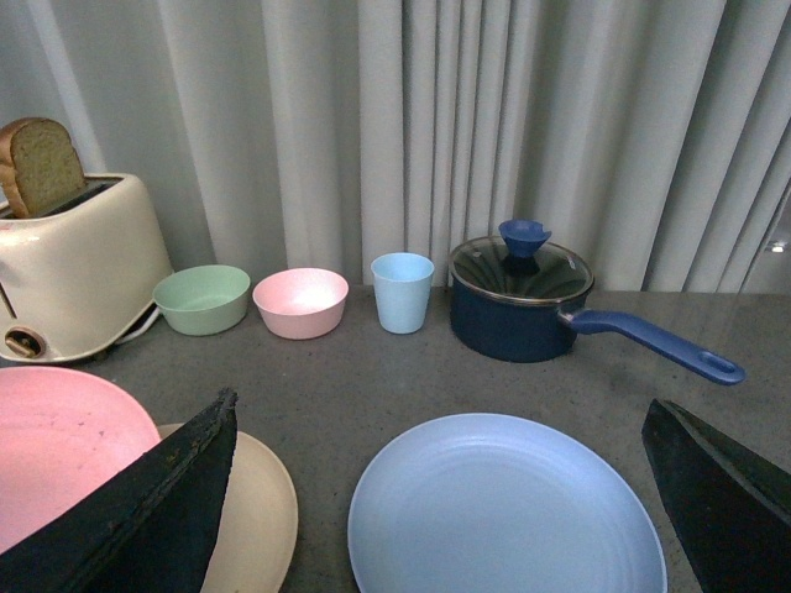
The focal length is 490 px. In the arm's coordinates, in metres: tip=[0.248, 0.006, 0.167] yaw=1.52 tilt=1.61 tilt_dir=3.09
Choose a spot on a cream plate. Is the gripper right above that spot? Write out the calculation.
Cream plate: pixel (256, 538)
Where the gripper would land: below the picture
Gap right in the picture ~ -0.117 m
Gap up in the picture ~ 0.159 m
Picture right, in the arm's axes = (cos(yaw), sin(yaw)) = (cos(1.52), sin(1.52)) = (0.051, 0.999)
Picture up, in the arm's axes = (-sin(yaw), cos(yaw)) = (-0.999, 0.051)
Move = gap right * picture right + gap up * picture up = -0.117 * (0.051, 0.999) + 0.159 * (-0.999, 0.051) = (-0.165, -0.109) m
Target = tip + move = (0.248, 0.006) + (-0.165, -0.109) = (0.083, -0.103) m
Length of the move = sqrt((-0.165)**2 + (-0.109)**2) = 0.198 m
Lined up (within 0.02 m)? 0.198 >= 0.02, so no
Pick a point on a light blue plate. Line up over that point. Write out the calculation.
Light blue plate: pixel (482, 503)
Where the gripper would land: below the picture
Gap right in the picture ~ 0.055 m
Gap up in the picture ~ 0.198 m
Picture right, in the arm's axes = (cos(yaw), sin(yaw)) = (cos(1.52), sin(1.52)) = (0.051, 0.999)
Picture up, in the arm's axes = (-sin(yaw), cos(yaw)) = (-0.999, 0.051)
Move = gap right * picture right + gap up * picture up = 0.055 * (0.051, 0.999) + 0.198 * (-0.999, 0.051) = (-0.195, 0.065) m
Target = tip + move = (0.248, 0.006) + (-0.195, 0.065) = (0.053, 0.071) m
Length of the move = sqrt((-0.195)**2 + 0.065**2) = 0.206 m
Lined up already (within 0.02 m)? 0.206 >= 0.02, so no
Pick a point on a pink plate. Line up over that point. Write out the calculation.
Pink plate: pixel (72, 429)
Where the gripper would land: below the picture
Gap right in the picture ~ -0.218 m
Gap up in the picture ~ 0.159 m
Picture right, in the arm's axes = (cos(yaw), sin(yaw)) = (cos(1.52), sin(1.52)) = (0.051, 0.999)
Picture up, in the arm's axes = (-sin(yaw), cos(yaw)) = (-0.999, 0.051)
Move = gap right * picture right + gap up * picture up = -0.218 * (0.051, 0.999) + 0.159 * (-0.999, 0.051) = (-0.170, -0.210) m
Target = tip + move = (0.248, 0.006) + (-0.170, -0.210) = (0.078, -0.204) m
Length of the move = sqrt((-0.170)**2 + (-0.210)**2) = 0.270 m
Lined up already (within 0.02 m)? 0.270 >= 0.02, so no
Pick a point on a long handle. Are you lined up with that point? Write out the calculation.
Long handle: pixel (710, 365)
Where the gripper would land: below the picture
Gap right in the picture ~ 0.258 m
Gap up in the picture ~ 0.268 m
Picture right, in the arm's axes = (cos(yaw), sin(yaw)) = (cos(1.52), sin(1.52)) = (0.051, 0.999)
Picture up, in the arm's axes = (-sin(yaw), cos(yaw)) = (-0.999, 0.051)
Move = gap right * picture right + gap up * picture up = 0.258 * (0.051, 0.999) + 0.268 * (-0.999, 0.051) = (-0.255, 0.271) m
Target = tip + move = (0.248, 0.006) + (-0.255, 0.271) = (-0.007, 0.277) m
Length of the move = sqrt((-0.255)**2 + 0.271**2) = 0.372 m
Lined up (within 0.02 m)? 0.372 >= 0.02, so no
